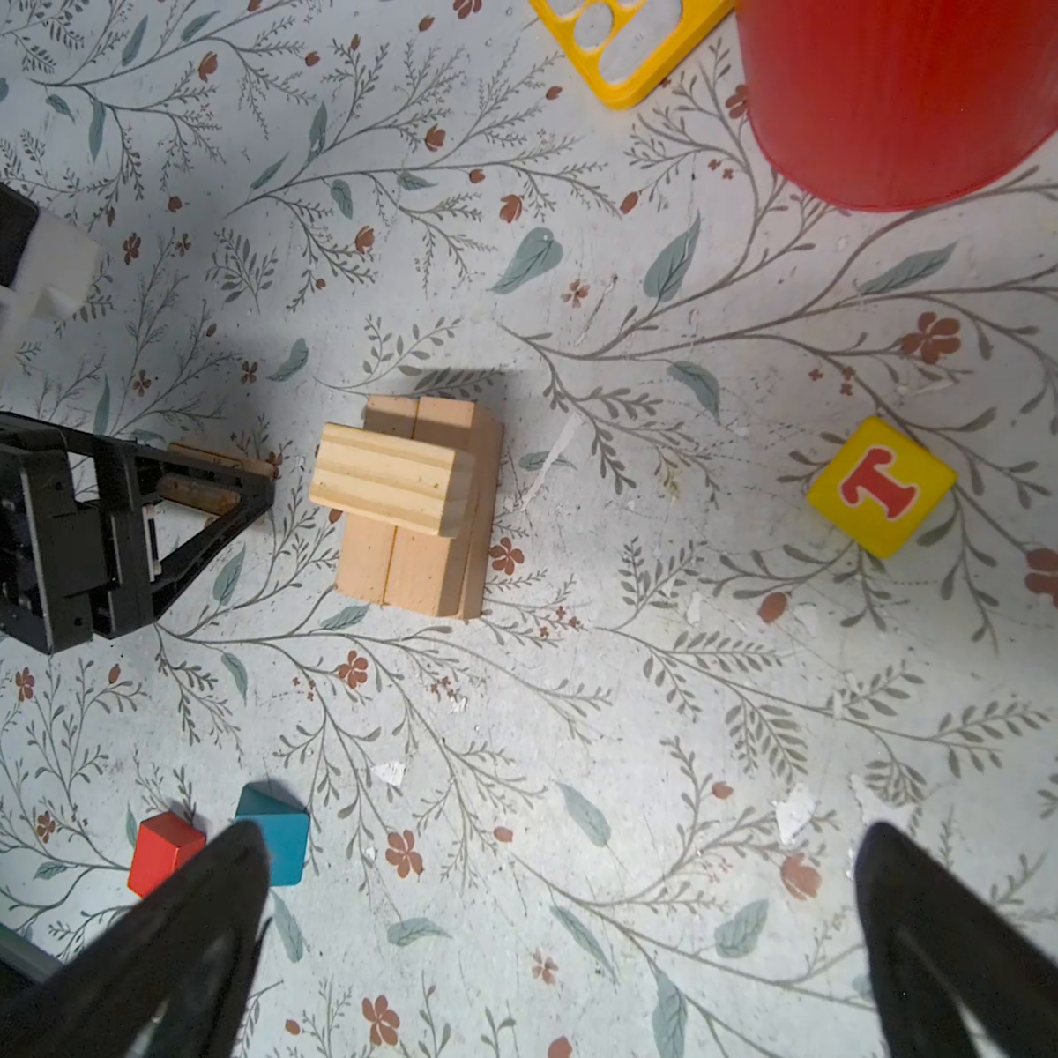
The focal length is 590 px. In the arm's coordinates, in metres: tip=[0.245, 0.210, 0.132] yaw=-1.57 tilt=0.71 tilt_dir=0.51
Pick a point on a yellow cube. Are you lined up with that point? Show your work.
Yellow cube: at (882, 487)
Spot straight below the gripper: (695, 719)
Gap right in the picture ≈ 0.060 m
Gap up in the picture ≈ 0.069 m
Picture right, in the arm's axes = (cos(yaw), sin(yaw)) = (cos(-1.57), sin(-1.57)) = (0.001, -1.000)
Picture up, in the arm's axes = (-sin(yaw), cos(yaw)) = (1.000, 0.001)
Move = gap right × picture right + gap up × picture up = 0.060 × (0.001, -1.000) + 0.069 × (1.000, 0.001) = (0.069, -0.060) m
Target = tip + move = (0.245, 0.210) + (0.069, -0.060) = (0.314, 0.150) m
Length of the move = √(0.069² + (-0.060)²) = 0.091 m
Lined up (within 0.02 m)? 0.091 ≥ 0.02, so no
